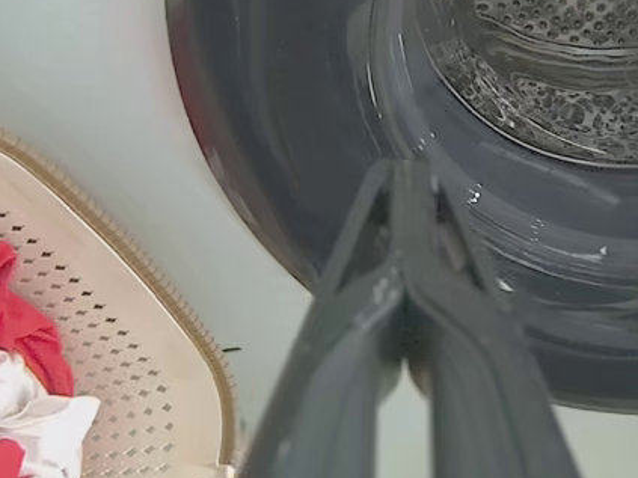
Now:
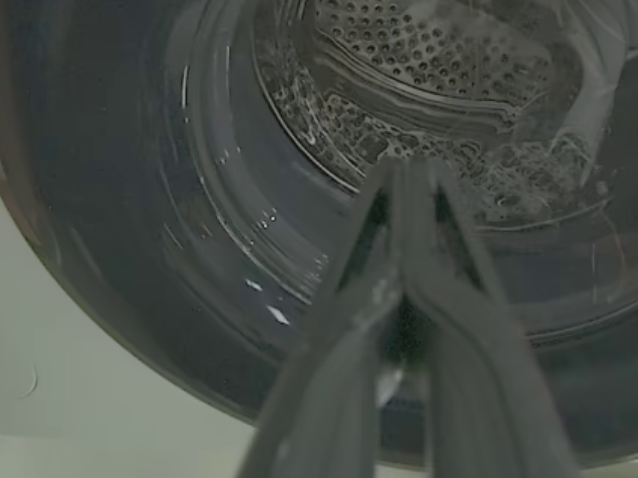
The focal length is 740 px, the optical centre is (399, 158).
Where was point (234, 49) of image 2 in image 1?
[412, 51]
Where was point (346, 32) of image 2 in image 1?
[515, 16]
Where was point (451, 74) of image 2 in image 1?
[630, 25]
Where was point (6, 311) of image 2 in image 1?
[282, 339]
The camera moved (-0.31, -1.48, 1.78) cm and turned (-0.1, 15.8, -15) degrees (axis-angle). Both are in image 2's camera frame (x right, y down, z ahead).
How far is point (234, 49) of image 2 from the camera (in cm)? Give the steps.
In image 1: (412, 51)
Lens distortion: small
With the camera's turn undone = (412, 51) rotated by (0.1, -15.8, 15) degrees = (235, 27)
Parallax in y = 27 - 49 = -22 px
Pixels from centre = 27 - 158 = -131 px
Depth = (focal length * move down - pixels from centre * move ahead) / parallax = (740 * (-1.48) - (-131) * 1.78) / (-22) = (-1095.2 - (-233.18)) / (-22) = -862.02 / (-22) = 39.2 cm
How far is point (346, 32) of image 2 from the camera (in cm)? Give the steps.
In image 1: (515, 16)
Lens distortion: small
With the camera's turn undone = (515, 16) rotated by (0.1, -15.8, 15) degrees = (345, 24)
Parallax in y = 24 - 32 = -8 px, too small to triangulate
Depth by eye: about 40.9 cm
